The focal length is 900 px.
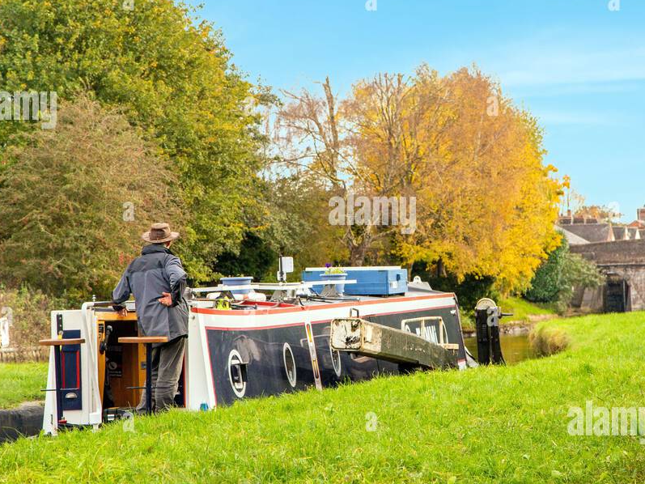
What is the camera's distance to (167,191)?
75.6 feet

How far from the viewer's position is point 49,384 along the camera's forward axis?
9811mm

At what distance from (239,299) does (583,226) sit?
68.9 metres

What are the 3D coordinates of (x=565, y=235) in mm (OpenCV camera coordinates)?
(13933, -351, 51093)

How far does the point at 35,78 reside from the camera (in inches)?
911

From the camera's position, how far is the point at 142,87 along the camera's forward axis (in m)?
24.9

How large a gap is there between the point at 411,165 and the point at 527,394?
2318 centimetres

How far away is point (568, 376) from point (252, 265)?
73.7 feet

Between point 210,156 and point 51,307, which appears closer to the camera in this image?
point 51,307

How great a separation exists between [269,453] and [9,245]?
14866 millimetres

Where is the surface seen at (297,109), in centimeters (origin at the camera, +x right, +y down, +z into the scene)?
(-90, -483, 3308)

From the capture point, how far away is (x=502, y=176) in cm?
3320

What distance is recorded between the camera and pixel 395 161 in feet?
106

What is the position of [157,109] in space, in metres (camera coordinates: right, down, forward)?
(-4.49, -3.61, 24.91)

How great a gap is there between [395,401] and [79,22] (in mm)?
18740

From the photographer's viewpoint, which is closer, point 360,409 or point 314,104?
point 360,409

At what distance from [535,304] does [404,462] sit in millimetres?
39471

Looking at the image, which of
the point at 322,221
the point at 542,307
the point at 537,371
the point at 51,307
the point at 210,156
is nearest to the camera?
the point at 537,371

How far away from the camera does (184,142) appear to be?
2686cm

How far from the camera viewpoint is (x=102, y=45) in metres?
25.1

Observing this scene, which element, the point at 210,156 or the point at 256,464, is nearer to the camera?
the point at 256,464

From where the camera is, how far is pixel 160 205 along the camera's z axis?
2204cm

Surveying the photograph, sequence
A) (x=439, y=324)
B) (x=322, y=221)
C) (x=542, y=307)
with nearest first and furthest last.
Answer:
1. (x=439, y=324)
2. (x=322, y=221)
3. (x=542, y=307)
